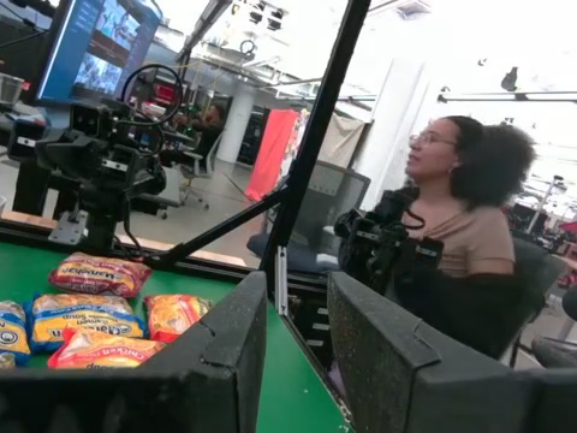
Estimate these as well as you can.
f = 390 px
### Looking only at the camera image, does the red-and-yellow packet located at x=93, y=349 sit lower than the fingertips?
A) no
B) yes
B

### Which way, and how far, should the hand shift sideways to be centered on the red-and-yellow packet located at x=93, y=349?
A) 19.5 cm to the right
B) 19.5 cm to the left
B

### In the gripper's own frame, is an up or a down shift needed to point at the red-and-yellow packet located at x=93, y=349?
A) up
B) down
B

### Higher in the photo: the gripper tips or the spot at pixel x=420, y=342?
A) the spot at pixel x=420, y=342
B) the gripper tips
B

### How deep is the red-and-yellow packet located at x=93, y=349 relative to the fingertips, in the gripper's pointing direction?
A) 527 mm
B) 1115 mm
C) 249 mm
C

